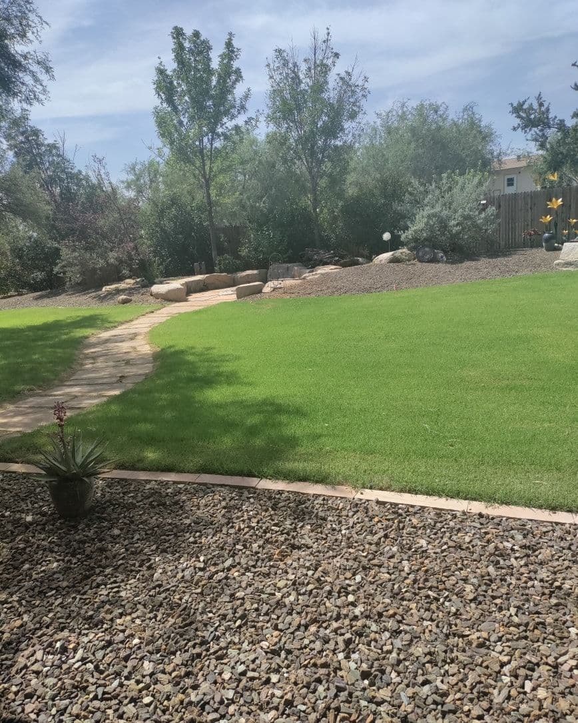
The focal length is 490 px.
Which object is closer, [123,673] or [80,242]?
[123,673]

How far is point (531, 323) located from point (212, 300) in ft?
28.4

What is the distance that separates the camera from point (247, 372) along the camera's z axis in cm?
599

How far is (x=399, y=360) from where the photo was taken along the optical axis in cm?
588

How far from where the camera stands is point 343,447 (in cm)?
365

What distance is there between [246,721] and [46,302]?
18094 millimetres

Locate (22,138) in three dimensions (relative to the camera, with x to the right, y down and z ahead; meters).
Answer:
(-12.58, -10.55, 23.33)

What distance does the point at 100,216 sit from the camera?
18.6 meters

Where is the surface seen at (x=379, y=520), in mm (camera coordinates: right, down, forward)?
(506, 886, 2744)

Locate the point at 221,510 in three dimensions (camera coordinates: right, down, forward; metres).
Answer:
(-0.41, 0.89, 2.97)

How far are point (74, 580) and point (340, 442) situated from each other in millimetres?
2007

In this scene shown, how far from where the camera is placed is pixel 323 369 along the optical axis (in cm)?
581

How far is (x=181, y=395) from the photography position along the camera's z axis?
5262 millimetres

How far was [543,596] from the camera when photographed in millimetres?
2113

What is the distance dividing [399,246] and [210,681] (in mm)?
17788

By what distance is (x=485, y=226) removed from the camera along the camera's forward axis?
14867mm

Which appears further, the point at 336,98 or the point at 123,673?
the point at 336,98

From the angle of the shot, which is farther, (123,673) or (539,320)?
(539,320)

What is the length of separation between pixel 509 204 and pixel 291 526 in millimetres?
17041

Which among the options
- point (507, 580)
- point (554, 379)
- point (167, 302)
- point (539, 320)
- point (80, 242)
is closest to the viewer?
point (507, 580)

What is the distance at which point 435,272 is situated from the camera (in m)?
12.6

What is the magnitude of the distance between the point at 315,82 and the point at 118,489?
19006 mm

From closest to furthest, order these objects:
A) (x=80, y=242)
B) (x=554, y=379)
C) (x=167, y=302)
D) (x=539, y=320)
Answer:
(x=554, y=379), (x=539, y=320), (x=167, y=302), (x=80, y=242)
